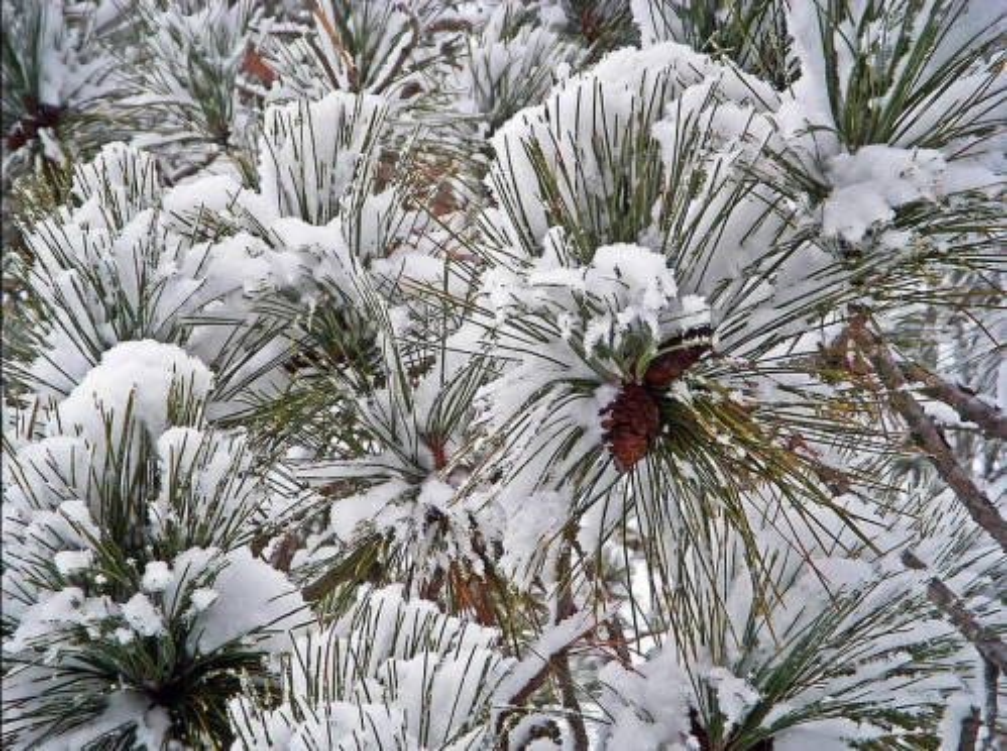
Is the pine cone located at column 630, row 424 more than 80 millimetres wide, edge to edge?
no
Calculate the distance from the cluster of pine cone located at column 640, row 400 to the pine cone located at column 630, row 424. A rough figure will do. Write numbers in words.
twenty-five millimetres
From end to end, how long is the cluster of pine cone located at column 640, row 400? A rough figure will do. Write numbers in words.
one hundred thirty-six millimetres
